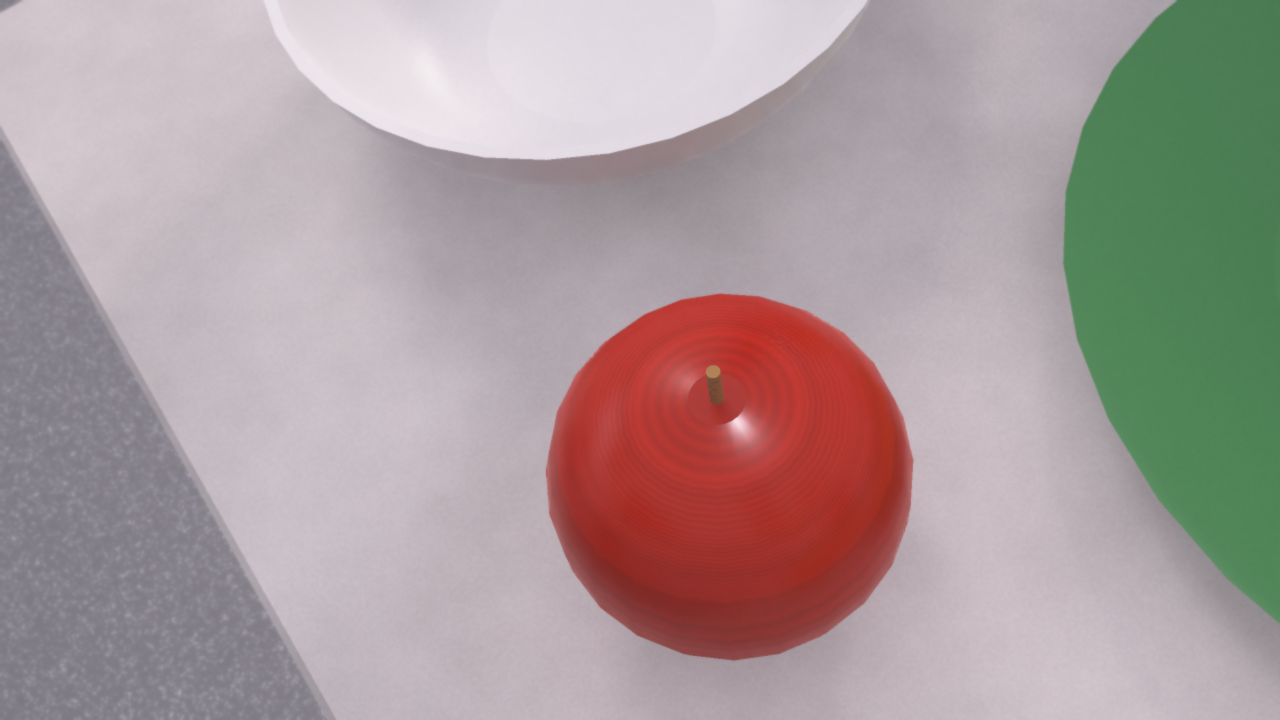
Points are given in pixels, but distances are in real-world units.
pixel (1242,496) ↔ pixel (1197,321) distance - 4.3 cm
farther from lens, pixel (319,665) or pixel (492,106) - Pixel (492,106)
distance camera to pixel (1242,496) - 26.5 cm
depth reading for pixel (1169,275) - 29.4 cm
